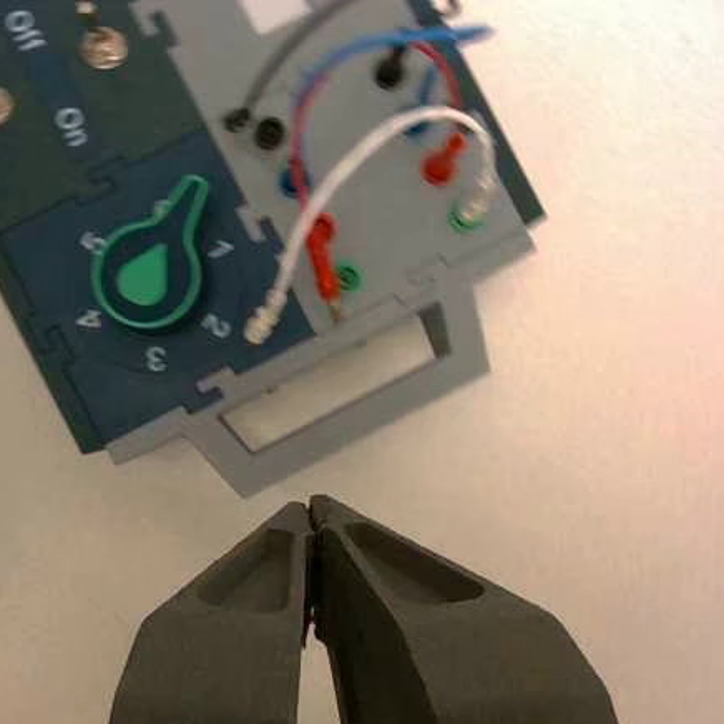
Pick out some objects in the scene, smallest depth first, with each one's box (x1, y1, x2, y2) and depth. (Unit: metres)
- red cable: [289, 42, 463, 307], 0.276 m
- white cable: [244, 106, 495, 345], 0.288 m

